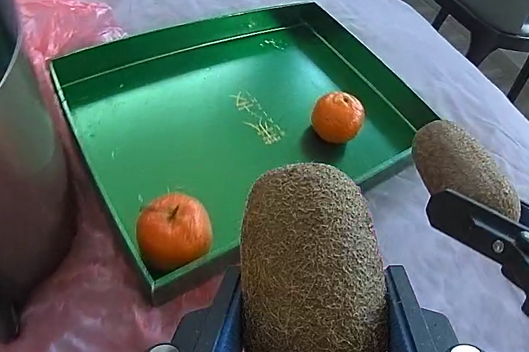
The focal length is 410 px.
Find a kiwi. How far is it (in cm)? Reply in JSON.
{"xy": [314, 304], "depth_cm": 9.4}
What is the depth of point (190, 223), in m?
0.240
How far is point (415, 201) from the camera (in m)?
0.346
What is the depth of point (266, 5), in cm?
46.9
